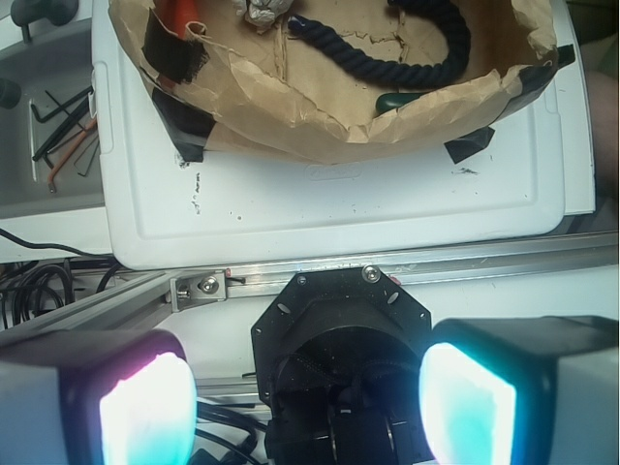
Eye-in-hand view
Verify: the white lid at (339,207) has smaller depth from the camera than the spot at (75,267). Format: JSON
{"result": true}

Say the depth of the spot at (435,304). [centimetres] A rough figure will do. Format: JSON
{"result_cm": 29}

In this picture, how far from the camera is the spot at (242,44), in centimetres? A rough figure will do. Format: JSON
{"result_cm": 27}

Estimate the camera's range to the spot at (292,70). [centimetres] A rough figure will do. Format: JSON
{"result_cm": 27}

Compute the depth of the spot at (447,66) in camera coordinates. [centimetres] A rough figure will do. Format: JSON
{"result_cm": 26}

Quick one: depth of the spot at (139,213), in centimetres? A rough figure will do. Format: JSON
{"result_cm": 30}

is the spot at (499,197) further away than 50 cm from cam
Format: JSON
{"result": false}

